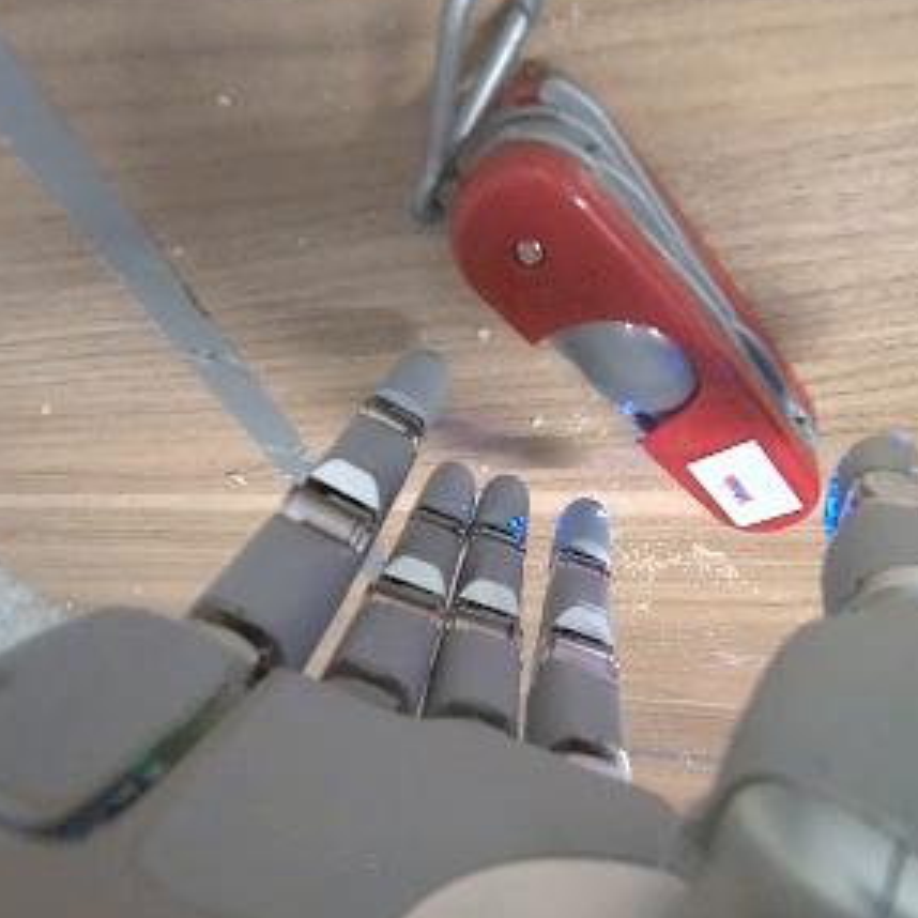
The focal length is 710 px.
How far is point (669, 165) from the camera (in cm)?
13.9
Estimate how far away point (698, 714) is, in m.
0.386
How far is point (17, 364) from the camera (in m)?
0.224
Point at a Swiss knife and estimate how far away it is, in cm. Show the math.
Position in the image: (627, 319)
Opposite edges: (443, 19), (744, 527)
Size in pixels = sqrt((744 - 443)^2 + (527 - 19)^2) = 590 px
Physical size ≈ 12.0 cm
Distance = focal length * physical size / size in pixels = 710 * 12.0 / 590 = 14.4 cm
